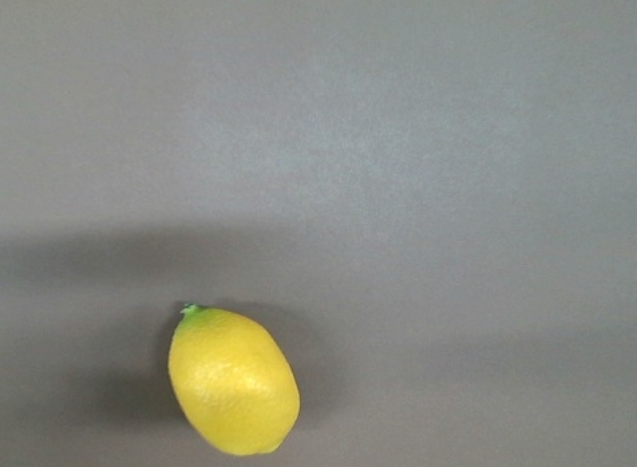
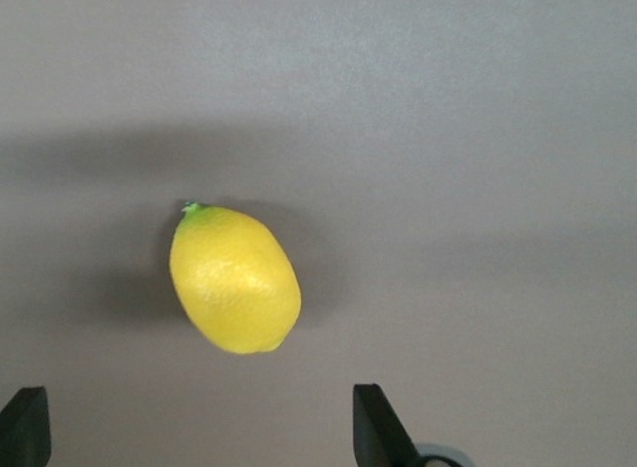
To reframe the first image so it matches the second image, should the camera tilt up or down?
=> down
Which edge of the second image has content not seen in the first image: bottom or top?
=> bottom
